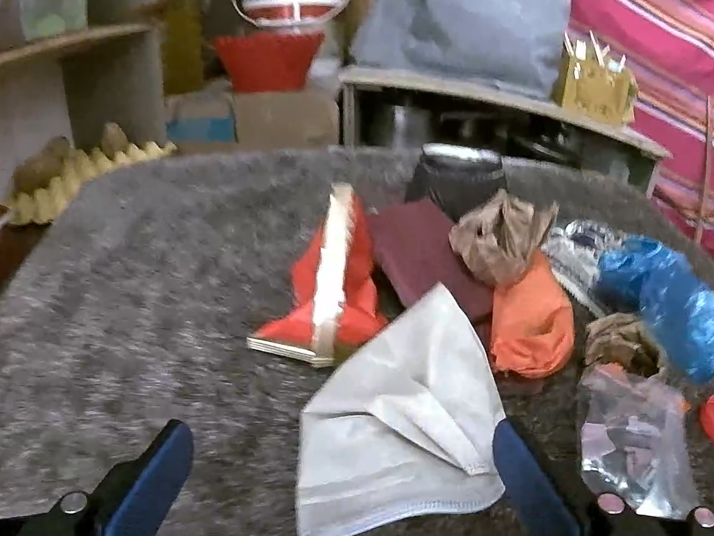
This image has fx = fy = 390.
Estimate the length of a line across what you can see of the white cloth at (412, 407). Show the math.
Actual span ≈ 8.1 cm
Opposite edges: (299, 431), (497, 390)
Span in pixels = √((497 - 299)² + (431 - 390)²) = 202 px
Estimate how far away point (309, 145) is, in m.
0.65
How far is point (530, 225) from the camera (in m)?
0.17
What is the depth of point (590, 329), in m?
0.17
